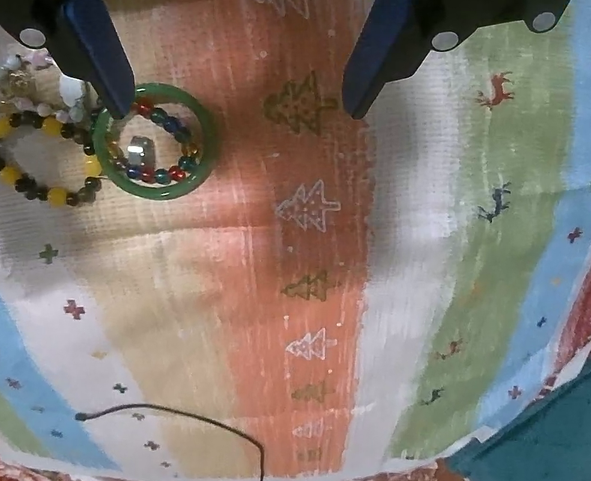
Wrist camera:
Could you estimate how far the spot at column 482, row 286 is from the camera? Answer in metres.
0.291

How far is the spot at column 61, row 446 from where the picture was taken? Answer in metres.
0.389

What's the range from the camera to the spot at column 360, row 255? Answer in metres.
0.256

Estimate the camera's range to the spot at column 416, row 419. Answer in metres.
0.393

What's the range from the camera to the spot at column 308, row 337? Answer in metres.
0.296

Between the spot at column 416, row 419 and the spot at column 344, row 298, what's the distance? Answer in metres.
0.235

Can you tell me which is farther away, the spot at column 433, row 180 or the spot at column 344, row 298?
spot at column 344, row 298

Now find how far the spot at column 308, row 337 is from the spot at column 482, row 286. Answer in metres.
0.155

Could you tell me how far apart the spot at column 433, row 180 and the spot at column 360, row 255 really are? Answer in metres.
0.072

